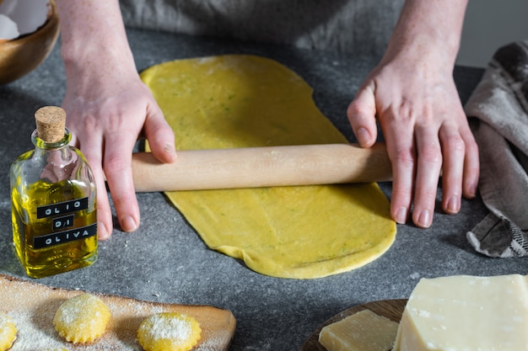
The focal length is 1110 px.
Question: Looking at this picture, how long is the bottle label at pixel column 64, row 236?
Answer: Approximately 5.5 cm.

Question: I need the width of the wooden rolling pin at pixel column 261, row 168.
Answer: Approximately 3.7 cm.

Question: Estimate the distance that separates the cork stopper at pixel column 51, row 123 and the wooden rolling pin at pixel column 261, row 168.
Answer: Approximately 24.5 cm.

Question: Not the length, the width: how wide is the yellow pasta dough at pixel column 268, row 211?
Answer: Approximately 16.5 cm.

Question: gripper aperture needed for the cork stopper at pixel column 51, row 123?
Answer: Approximately 2.9 cm.

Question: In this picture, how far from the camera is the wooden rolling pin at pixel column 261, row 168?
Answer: Approximately 106.1 cm.

